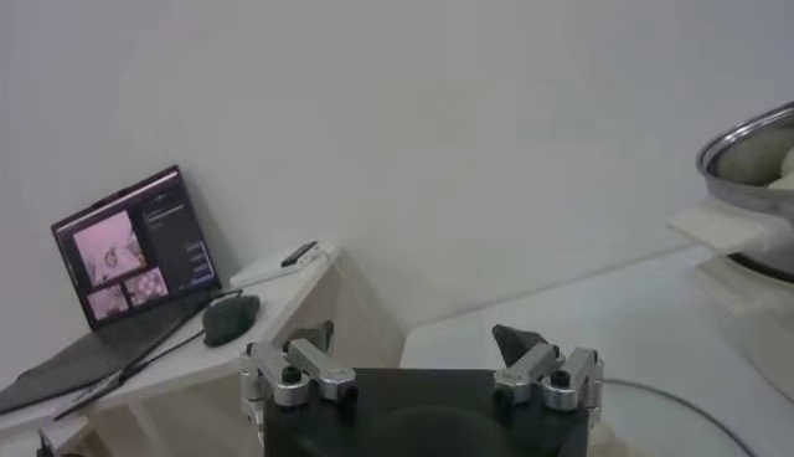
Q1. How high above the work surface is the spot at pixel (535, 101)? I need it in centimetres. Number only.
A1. 29.8

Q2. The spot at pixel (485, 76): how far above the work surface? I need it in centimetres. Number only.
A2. 36.2

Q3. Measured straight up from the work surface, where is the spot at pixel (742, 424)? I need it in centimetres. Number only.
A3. 0.0

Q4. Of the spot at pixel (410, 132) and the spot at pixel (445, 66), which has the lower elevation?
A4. spot at pixel (410, 132)

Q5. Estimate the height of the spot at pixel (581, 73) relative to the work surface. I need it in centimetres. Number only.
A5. 30.8

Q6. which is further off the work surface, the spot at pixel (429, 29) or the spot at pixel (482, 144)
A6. spot at pixel (429, 29)

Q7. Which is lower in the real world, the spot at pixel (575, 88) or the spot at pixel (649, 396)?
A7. spot at pixel (649, 396)

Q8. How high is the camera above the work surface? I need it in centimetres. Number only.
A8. 38.0

